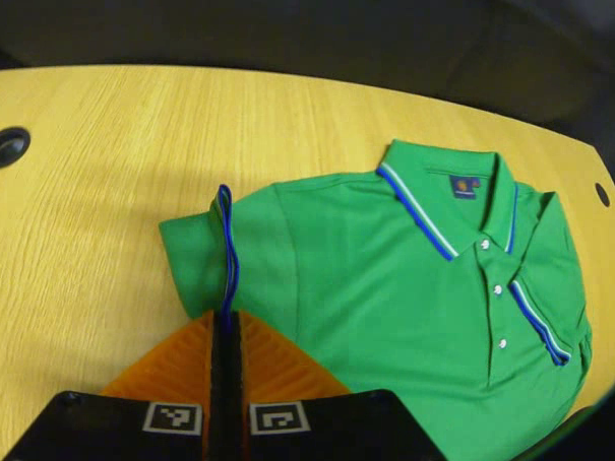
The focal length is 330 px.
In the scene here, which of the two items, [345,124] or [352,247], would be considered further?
[345,124]

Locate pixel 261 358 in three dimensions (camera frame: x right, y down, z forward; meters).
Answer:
(-0.014, 0.055, 0.112)

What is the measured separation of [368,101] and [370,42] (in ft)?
0.25

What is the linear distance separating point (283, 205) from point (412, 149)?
0.486 feet

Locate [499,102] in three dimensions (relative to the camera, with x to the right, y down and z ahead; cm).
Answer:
(30.0, -19.4, 38.9)

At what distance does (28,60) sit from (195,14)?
21.8cm

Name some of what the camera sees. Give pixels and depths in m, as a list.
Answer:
- wooden table [42,270]: 0.158 m

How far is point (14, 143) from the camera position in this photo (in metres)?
0.19

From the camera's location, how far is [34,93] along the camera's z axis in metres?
0.22

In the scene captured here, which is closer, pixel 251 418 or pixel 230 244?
pixel 251 418

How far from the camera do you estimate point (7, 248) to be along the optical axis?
0.503 feet

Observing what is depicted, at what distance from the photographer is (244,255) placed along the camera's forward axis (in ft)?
0.68

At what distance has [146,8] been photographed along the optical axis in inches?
8.19

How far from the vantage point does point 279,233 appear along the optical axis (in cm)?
22.3

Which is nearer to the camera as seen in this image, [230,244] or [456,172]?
[230,244]

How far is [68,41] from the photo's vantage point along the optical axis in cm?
21.5

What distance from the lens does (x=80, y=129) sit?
0.22 m

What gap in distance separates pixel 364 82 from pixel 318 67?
6.3cm
